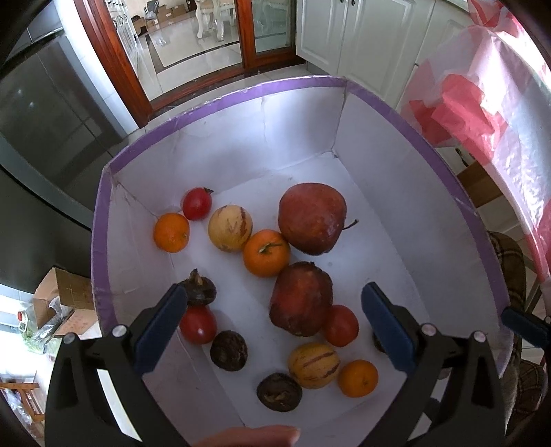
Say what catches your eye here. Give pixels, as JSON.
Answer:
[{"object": "cardboard carton", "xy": [62, 299]}]

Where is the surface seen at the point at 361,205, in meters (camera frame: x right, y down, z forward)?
(0.102, -0.025, 0.234)

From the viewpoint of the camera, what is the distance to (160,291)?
0.172m

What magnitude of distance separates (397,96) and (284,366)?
0.971 m

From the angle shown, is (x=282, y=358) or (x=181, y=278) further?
(x=181, y=278)

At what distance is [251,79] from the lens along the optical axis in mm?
1093

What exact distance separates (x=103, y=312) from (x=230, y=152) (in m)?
0.182

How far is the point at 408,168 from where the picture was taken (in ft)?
0.511

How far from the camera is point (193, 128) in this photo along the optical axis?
0.159m

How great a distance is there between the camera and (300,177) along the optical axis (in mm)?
250

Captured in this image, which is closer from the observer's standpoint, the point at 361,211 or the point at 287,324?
the point at 287,324

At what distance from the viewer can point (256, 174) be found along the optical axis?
0.811ft

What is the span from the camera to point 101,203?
0.119m

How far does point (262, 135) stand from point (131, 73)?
47.80 inches

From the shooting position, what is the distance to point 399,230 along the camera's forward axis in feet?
0.654

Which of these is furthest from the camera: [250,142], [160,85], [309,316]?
[160,85]

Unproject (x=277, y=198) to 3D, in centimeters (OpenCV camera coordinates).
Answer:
(0.3, -3.3, 24.1)

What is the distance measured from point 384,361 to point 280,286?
0.484 feet
